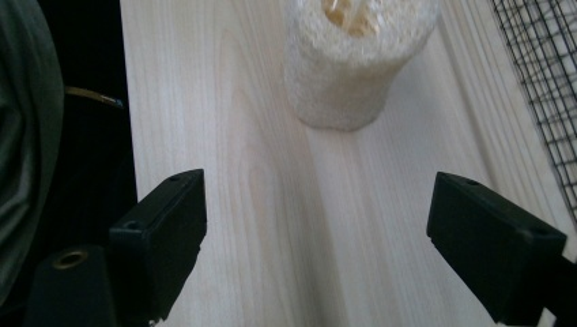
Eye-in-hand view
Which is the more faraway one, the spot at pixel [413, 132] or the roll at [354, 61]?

Looks like the spot at pixel [413, 132].

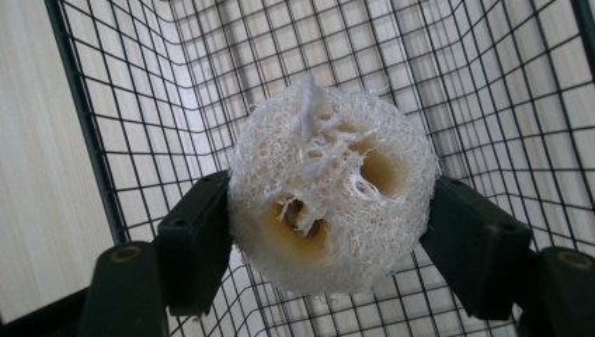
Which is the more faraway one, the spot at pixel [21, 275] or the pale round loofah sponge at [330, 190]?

Looks like the spot at pixel [21, 275].

